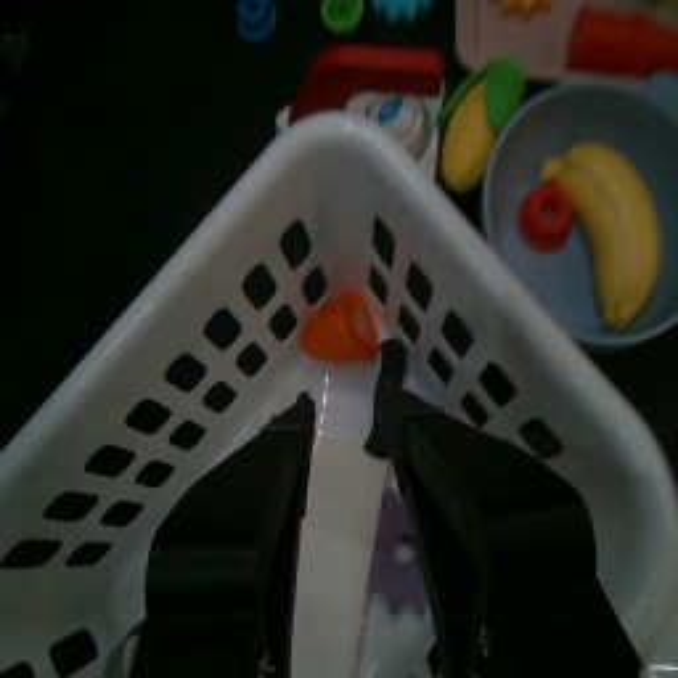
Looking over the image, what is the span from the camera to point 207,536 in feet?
0.238

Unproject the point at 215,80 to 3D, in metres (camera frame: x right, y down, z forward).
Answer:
(-0.100, -0.169, 0.354)

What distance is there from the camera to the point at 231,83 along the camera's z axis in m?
0.351

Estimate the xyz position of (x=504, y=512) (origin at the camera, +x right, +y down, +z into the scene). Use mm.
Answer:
(31, 23, 72)

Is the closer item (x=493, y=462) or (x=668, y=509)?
(x=493, y=462)

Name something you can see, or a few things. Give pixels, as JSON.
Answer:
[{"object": "white basket", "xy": [157, 398]}, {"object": "dark handle", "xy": [387, 398]}]

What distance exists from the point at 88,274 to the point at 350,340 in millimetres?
217

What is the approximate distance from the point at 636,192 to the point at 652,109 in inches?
1.49

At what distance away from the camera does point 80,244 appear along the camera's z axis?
0.329m

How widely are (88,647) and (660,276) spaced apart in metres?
0.389

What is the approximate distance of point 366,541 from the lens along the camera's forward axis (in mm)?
244

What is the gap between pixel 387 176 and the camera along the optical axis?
18.3 cm

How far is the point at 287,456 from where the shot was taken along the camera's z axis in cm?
9.9

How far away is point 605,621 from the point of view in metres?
0.066

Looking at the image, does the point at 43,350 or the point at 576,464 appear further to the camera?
the point at 43,350

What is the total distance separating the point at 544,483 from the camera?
0.078 metres

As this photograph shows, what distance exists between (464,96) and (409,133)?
5.0 cm

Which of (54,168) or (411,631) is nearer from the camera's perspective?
(411,631)
